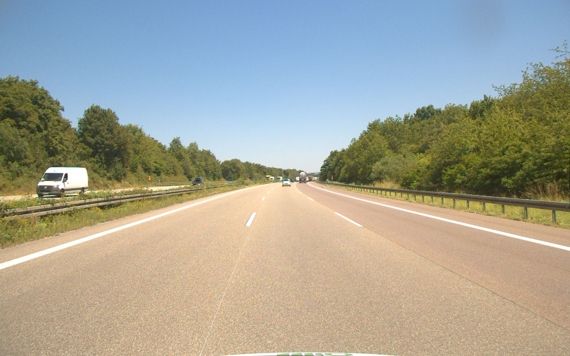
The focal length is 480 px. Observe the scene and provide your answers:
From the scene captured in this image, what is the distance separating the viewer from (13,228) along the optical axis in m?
12.4

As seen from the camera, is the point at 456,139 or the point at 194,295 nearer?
the point at 194,295

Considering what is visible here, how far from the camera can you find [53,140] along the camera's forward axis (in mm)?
65560

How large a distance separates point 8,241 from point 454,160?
3857 centimetres

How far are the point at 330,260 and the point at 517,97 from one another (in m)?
38.0

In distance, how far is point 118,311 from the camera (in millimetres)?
5612

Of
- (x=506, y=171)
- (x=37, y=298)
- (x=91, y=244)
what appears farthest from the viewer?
(x=506, y=171)

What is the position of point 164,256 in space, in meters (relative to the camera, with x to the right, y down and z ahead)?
(-2.53, 1.56, 9.68)

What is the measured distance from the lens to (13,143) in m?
54.9

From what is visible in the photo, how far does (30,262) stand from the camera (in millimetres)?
8999

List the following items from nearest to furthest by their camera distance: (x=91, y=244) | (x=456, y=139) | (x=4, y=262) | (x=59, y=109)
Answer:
(x=4, y=262) < (x=91, y=244) < (x=456, y=139) < (x=59, y=109)

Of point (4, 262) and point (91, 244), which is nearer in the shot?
point (4, 262)

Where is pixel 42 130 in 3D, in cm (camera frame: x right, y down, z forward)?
(-3361, -575, 6519)

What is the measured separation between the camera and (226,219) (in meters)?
18.3

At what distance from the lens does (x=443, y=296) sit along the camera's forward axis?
630cm

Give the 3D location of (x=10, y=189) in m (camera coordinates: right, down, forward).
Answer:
(-30.22, 1.48, 51.93)

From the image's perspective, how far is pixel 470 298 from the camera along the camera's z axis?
631 centimetres

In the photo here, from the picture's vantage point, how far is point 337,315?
5.45 metres

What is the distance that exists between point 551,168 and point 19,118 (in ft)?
212

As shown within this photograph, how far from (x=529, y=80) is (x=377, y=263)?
1456 inches

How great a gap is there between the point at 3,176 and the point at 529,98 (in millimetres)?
53454

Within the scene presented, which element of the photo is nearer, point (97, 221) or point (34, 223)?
point (34, 223)

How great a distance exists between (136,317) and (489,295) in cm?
449
